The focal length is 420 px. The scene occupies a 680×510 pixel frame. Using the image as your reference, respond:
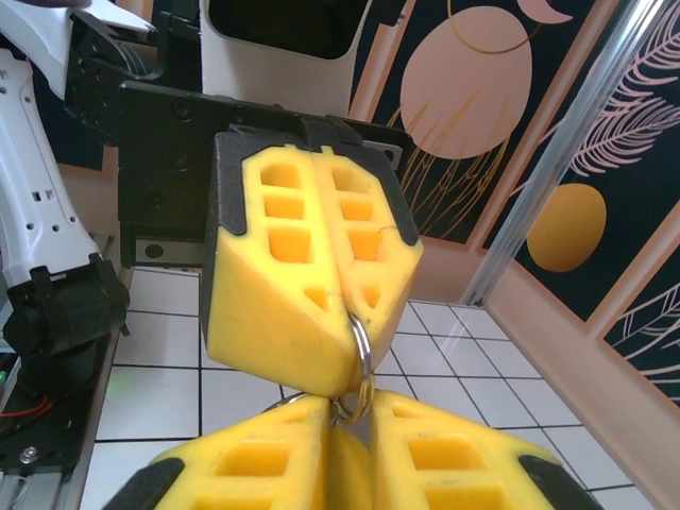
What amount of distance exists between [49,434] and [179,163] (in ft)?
1.269

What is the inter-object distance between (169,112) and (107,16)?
0.678ft

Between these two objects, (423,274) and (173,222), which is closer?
(173,222)

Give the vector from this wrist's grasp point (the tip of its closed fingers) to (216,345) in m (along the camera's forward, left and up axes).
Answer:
(0.004, 0.031, 0.014)

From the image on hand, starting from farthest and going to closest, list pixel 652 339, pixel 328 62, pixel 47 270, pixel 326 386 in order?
pixel 652 339, pixel 47 270, pixel 328 62, pixel 326 386

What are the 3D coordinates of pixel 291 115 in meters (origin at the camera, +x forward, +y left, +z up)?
(0.132, 0.015, 0.045)

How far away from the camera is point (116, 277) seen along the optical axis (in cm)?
39.4

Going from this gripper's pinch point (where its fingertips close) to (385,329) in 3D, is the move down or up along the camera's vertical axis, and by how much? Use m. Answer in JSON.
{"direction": "up", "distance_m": 0.019}

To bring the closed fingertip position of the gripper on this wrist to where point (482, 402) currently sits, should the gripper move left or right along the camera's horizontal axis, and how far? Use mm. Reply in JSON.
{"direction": "right", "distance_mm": 219}

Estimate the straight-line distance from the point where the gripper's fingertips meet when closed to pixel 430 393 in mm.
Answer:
570

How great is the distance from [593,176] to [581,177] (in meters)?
0.024

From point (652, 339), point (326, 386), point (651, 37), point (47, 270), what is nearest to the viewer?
point (326, 386)

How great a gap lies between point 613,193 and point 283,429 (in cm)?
83.6

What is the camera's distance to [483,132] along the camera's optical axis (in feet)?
2.544

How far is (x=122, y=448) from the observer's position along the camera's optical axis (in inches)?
15.84

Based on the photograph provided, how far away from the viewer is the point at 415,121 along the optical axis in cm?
73.0

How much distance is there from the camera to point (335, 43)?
130 mm

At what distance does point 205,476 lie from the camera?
0.060m

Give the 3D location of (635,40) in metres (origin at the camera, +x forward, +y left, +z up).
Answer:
(0.718, -0.512, 0.377)

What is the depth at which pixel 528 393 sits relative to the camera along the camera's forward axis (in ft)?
2.302

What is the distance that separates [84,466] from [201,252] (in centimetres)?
34.6

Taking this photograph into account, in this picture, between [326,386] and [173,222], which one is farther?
[173,222]

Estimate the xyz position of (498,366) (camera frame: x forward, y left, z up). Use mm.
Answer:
(744, -283, -190)

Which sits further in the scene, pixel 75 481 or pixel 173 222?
pixel 75 481

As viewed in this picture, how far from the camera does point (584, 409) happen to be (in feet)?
2.363

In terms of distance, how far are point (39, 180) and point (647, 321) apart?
0.818 metres

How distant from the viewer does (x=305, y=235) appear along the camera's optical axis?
0.317 feet
